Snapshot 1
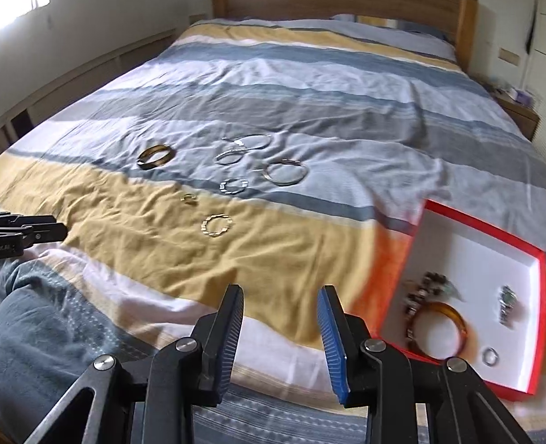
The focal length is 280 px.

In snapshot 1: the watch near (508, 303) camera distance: 22.9 cm
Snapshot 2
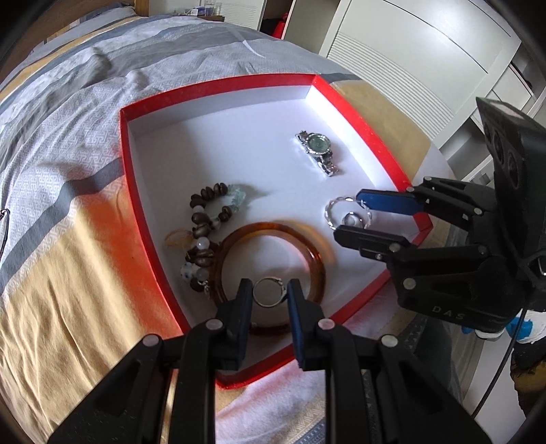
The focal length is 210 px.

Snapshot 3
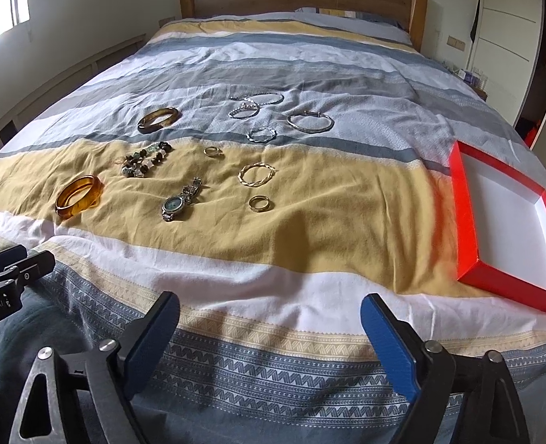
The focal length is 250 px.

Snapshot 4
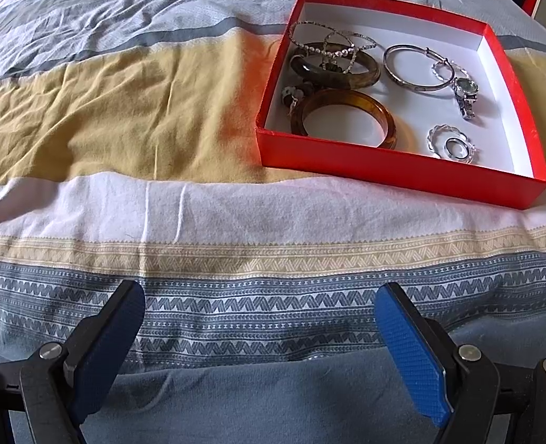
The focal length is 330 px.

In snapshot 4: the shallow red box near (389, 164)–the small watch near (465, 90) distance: 12.6 cm
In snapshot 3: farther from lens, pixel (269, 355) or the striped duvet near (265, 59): the striped duvet near (265, 59)
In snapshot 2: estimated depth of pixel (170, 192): 13.9 cm
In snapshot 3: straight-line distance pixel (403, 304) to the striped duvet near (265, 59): 69.9 cm
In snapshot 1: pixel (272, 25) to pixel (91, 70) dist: 120.5 cm
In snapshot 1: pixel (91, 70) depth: 131.7 cm
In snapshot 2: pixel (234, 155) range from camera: 16.4 cm
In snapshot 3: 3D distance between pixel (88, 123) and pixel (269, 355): 55.7 cm
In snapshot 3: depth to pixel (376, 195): 24.4 cm
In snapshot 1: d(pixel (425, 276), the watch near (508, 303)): 12.0 cm
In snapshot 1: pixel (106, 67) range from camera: 143.0 cm
